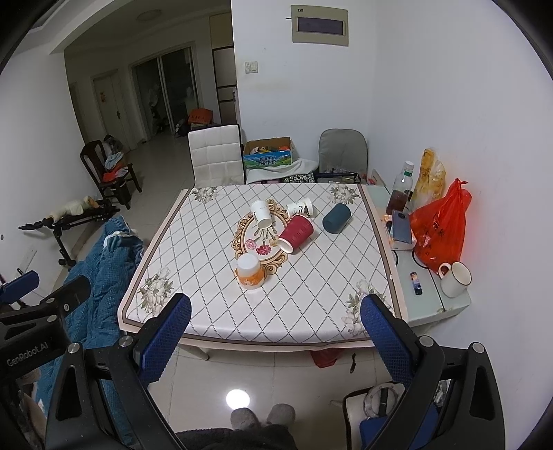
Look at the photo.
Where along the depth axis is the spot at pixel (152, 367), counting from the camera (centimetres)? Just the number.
6.7

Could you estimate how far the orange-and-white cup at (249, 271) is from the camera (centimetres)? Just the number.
56.3

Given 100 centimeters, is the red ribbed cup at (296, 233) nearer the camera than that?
yes

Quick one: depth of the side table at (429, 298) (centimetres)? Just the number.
54.2

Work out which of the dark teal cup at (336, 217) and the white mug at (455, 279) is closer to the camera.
white mug

